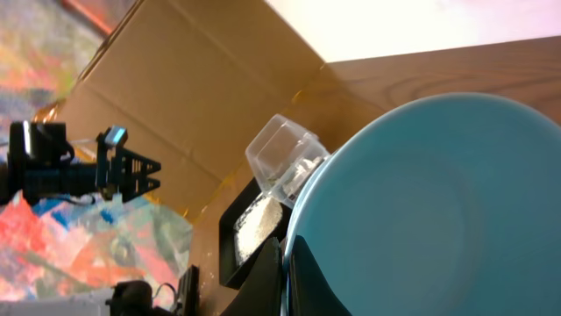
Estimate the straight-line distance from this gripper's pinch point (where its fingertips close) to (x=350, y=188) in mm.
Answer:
46

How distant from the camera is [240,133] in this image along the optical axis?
107.1cm

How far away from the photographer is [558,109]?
0.287 metres

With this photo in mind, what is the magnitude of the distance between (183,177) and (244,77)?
434 mm

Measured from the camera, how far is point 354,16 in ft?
2.147

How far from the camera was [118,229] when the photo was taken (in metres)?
1.083

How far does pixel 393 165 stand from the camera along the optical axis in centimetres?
12.3

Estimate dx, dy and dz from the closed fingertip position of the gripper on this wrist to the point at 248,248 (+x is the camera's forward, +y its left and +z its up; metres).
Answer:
(0.517, 0.063, -0.163)

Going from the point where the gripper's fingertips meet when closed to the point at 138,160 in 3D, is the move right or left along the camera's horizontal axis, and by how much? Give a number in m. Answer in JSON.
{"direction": "left", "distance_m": 0.246}

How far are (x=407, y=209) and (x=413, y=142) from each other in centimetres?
3.1

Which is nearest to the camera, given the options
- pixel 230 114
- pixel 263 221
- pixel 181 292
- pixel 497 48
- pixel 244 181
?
pixel 497 48

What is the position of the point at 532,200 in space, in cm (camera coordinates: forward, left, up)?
(11.8, -10.7, -1.8)

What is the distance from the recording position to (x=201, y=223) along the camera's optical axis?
40.32 inches

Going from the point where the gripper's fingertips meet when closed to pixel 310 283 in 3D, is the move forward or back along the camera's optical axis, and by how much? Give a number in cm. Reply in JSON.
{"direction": "back", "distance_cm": 3.0}

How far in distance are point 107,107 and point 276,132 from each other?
23.93 inches

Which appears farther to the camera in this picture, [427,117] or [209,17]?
[209,17]

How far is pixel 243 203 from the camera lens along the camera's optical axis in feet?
2.482

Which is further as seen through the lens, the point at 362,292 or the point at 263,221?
the point at 263,221

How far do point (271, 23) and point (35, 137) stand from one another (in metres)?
0.782

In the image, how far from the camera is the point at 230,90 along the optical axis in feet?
3.356

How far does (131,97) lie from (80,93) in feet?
0.506

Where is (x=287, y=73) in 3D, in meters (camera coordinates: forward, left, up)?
(1.052, -0.034, 0.308)

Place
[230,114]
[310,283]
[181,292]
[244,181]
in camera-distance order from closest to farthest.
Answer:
[310,283] < [181,292] < [244,181] < [230,114]

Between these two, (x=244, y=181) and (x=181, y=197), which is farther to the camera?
(x=181, y=197)

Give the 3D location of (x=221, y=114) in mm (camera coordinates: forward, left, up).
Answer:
(1037, 206, 153)

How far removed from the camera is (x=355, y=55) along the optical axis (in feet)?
2.710

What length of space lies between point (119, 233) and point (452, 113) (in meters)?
1.229
